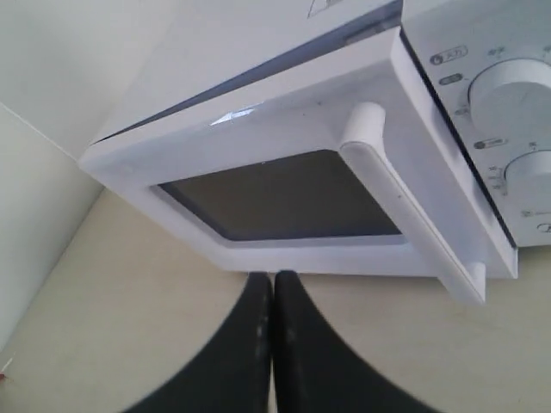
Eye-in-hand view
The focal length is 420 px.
Of point (x=485, y=30) and point (x=108, y=305), the more remote from the camera is point (x=108, y=305).
Along the depth axis, point (x=68, y=194) lies beyond point (x=318, y=281) by 60.6 centimetres.
Of point (x=161, y=237) and point (x=228, y=58), the more remote from the camera is point (x=161, y=237).
